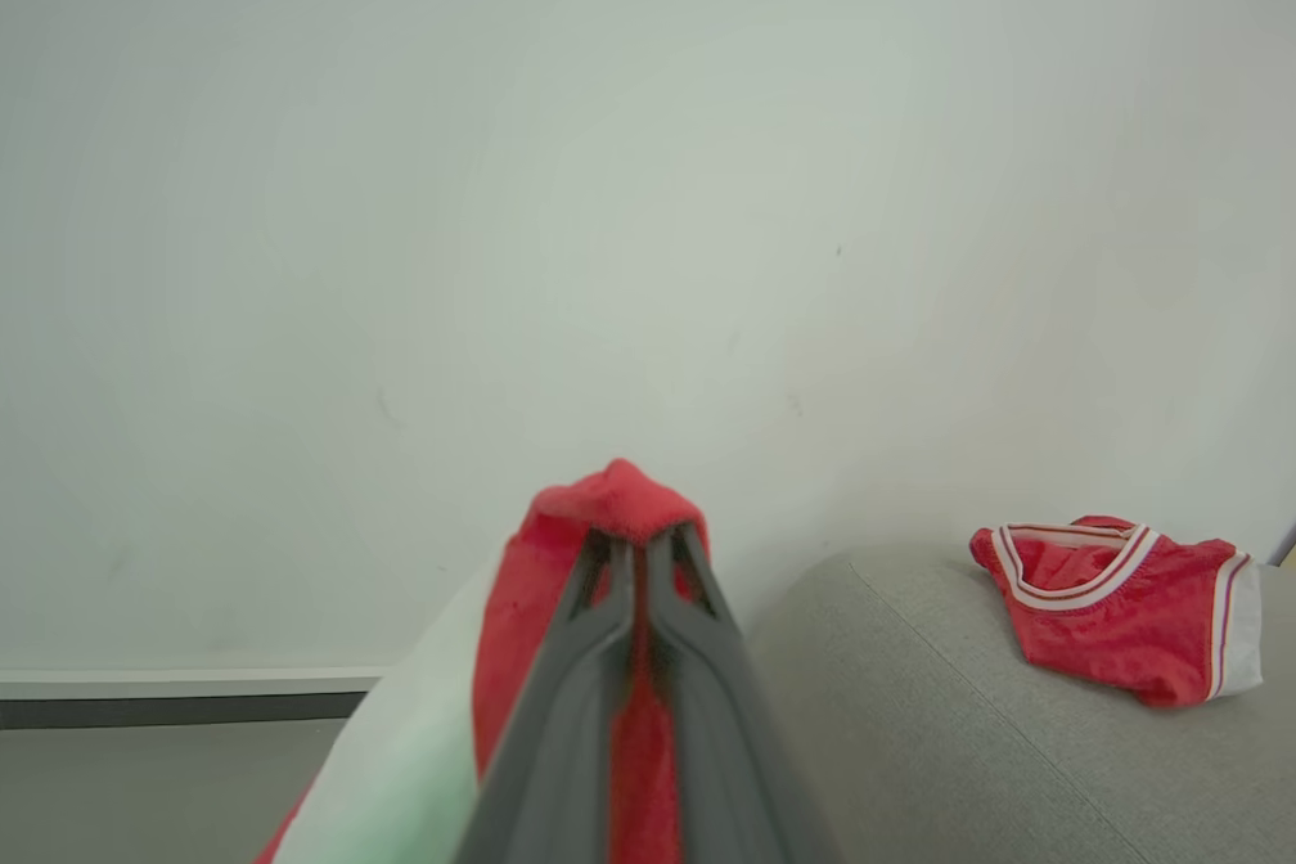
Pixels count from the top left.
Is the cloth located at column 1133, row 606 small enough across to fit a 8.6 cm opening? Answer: no
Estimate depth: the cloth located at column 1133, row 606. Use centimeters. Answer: 48.1 cm
